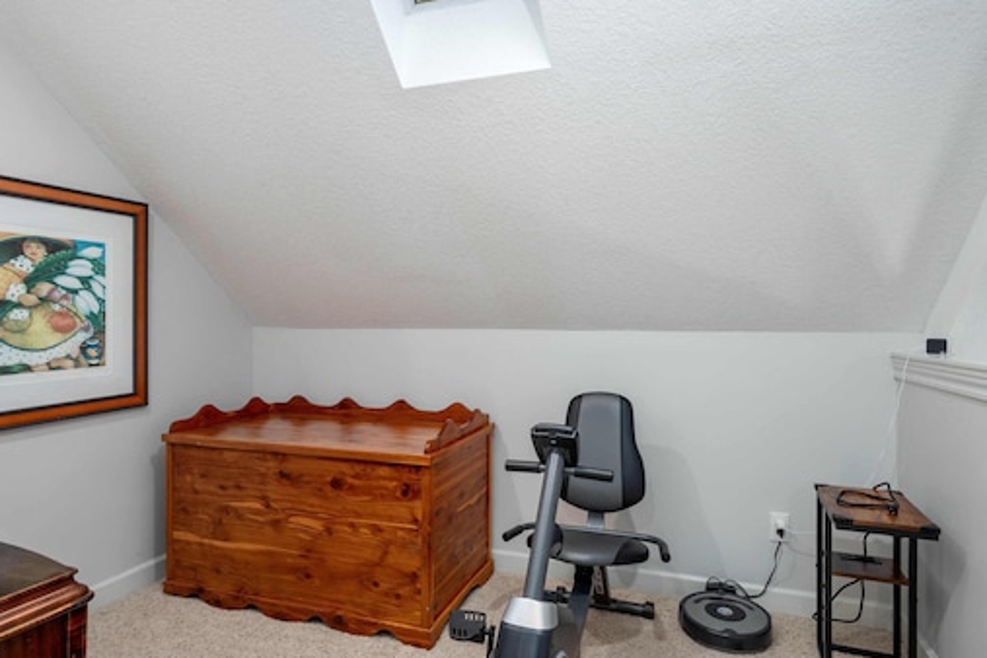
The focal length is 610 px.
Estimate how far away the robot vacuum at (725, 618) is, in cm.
239.3
